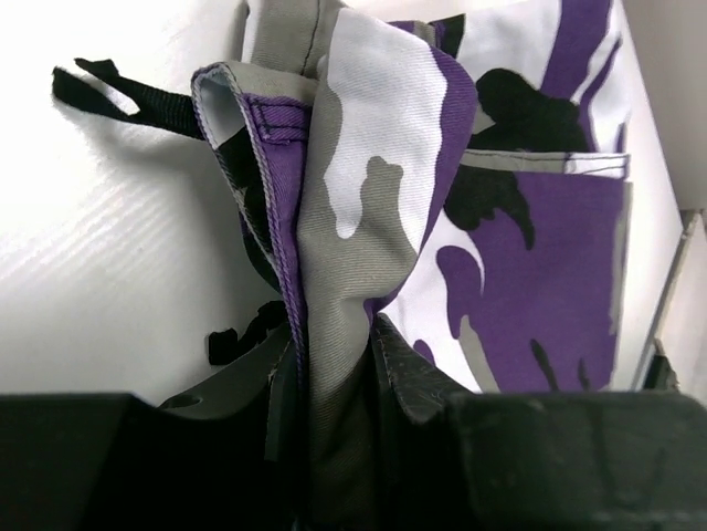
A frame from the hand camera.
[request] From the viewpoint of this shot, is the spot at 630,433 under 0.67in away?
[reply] No.
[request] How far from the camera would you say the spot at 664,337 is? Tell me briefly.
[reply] Maybe 17.8in.
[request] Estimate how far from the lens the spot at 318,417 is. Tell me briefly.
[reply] Approximately 4.0in.
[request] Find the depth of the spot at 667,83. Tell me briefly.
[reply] Looks like 16.6in.
